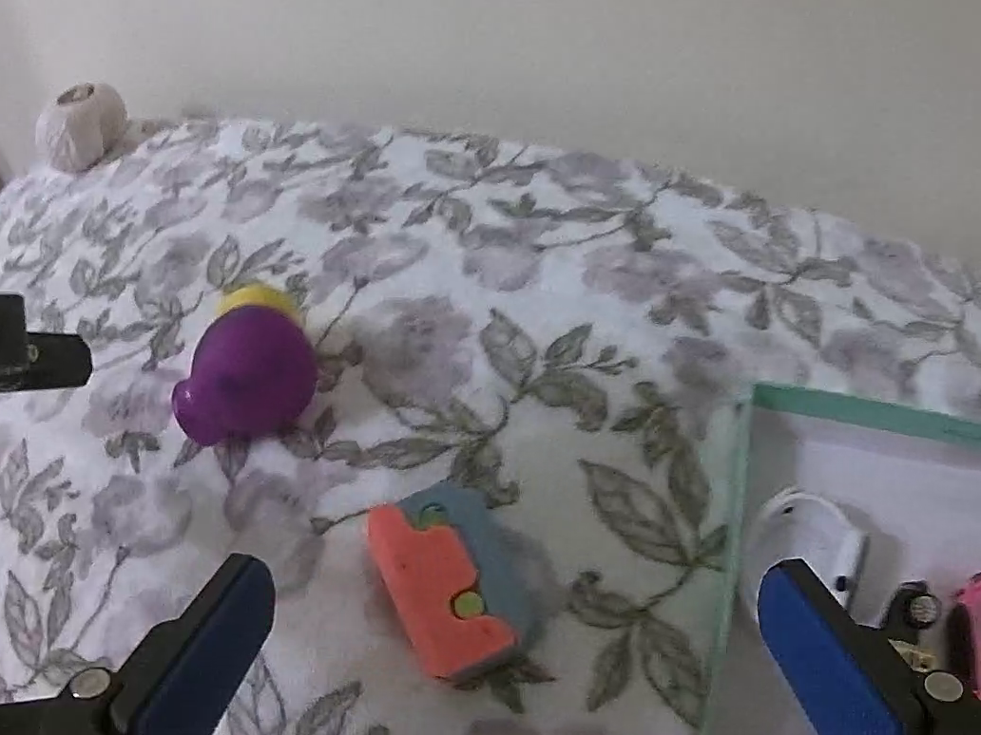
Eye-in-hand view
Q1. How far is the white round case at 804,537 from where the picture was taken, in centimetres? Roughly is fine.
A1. Approximately 20 cm.

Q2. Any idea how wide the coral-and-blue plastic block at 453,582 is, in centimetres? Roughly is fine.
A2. Approximately 5 cm.

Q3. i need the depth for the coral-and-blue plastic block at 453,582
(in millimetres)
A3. Approximately 191 mm.

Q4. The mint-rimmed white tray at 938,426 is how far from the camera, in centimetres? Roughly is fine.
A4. Approximately 21 cm.

